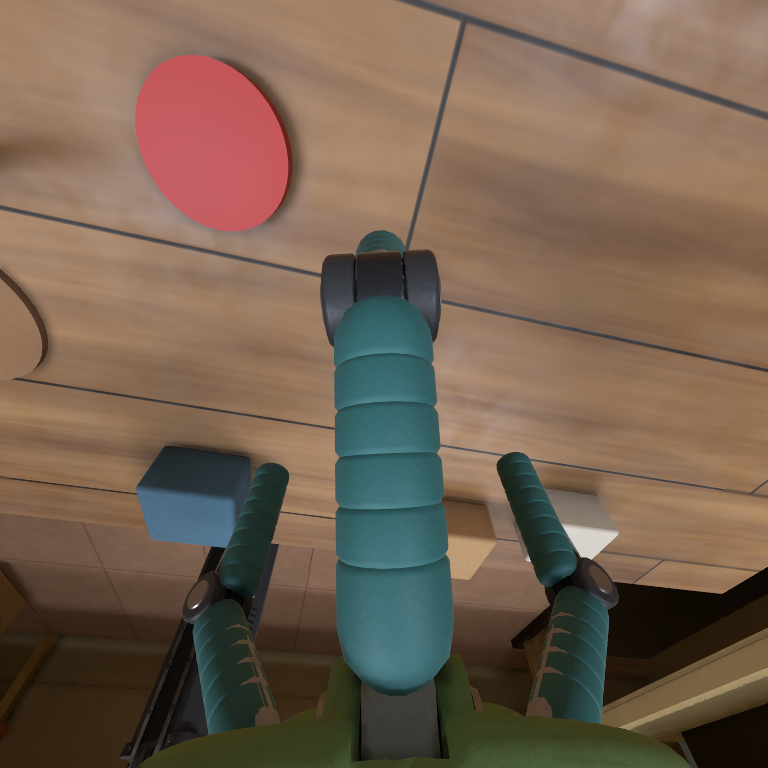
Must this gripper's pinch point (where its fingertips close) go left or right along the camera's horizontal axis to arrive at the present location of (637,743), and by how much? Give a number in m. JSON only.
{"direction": "right", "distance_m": 0.025}

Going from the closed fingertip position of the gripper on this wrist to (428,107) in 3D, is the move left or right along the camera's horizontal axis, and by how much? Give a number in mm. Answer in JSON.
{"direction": "right", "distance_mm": 19}

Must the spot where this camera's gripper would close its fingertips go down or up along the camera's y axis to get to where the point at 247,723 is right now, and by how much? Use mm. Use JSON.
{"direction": "down", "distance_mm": 60}

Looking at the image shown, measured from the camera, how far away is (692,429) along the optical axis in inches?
11.10

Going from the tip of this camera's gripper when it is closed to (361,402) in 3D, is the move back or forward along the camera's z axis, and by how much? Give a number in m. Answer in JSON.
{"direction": "back", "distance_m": 0.090}

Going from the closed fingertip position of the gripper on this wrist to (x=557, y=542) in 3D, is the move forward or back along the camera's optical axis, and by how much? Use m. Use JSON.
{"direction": "back", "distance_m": 0.020}

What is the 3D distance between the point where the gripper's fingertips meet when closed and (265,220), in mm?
124

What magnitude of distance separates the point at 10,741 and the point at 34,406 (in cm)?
331.8

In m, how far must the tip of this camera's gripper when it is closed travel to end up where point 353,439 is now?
0.091

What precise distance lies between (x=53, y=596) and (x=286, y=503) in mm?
2853

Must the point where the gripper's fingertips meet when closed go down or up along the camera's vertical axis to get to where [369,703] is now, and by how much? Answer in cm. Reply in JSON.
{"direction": "down", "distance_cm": 2.3}

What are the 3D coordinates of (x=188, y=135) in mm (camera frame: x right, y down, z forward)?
(-89, -113, 160)

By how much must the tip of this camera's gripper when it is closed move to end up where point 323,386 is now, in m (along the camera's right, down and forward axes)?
(-0.046, -0.009, 0.123)

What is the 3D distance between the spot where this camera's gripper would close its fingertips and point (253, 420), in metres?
0.176

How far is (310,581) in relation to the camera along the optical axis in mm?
2029

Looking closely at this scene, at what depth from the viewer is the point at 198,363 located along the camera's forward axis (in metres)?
0.244

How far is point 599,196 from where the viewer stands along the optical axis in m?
0.185

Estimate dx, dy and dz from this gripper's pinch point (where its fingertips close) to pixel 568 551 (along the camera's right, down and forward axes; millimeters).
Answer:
(56, 42, -22)

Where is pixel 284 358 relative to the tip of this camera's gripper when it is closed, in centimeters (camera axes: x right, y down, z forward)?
(-7.0, -2.8, 10.9)

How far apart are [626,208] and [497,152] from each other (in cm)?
7.8
